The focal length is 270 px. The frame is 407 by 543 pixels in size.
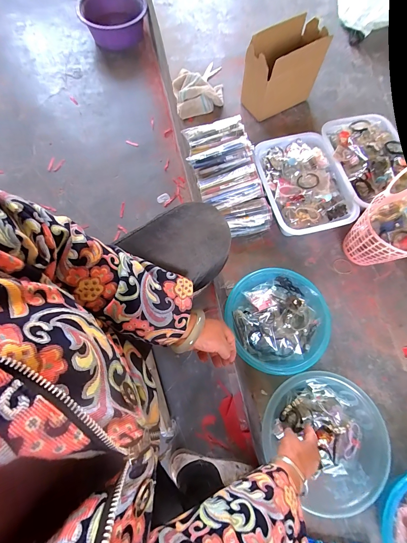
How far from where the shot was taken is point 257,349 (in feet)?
1.919

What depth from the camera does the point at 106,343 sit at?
247mm

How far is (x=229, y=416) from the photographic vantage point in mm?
752

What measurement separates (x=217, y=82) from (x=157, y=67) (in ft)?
1.242

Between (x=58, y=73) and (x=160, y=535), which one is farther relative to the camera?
(x=58, y=73)

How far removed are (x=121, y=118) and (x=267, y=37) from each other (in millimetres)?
626

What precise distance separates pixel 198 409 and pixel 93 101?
121.2cm

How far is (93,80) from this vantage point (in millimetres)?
1123

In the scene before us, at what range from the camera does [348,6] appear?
95.2 centimetres

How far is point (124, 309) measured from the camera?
0.344 m

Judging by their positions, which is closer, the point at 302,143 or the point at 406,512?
the point at 406,512

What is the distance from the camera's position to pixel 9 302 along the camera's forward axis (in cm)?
19.8

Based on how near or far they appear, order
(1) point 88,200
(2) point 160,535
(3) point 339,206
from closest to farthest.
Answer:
(2) point 160,535
(3) point 339,206
(1) point 88,200

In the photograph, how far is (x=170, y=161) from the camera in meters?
0.993

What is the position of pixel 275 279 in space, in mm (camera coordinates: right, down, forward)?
(169, 19, 624)

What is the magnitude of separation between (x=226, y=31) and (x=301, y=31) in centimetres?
36.8

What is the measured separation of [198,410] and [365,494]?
0.411 metres

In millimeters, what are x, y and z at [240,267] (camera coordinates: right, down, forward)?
(96, -11, 688)

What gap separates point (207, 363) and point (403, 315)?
525 millimetres

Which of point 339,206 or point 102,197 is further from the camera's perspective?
point 102,197

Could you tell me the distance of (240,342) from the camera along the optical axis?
1.930 feet

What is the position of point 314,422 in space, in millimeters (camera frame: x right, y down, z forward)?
(233, 318, 560)

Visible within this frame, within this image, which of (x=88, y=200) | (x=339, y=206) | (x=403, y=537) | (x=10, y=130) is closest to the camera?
(x=403, y=537)
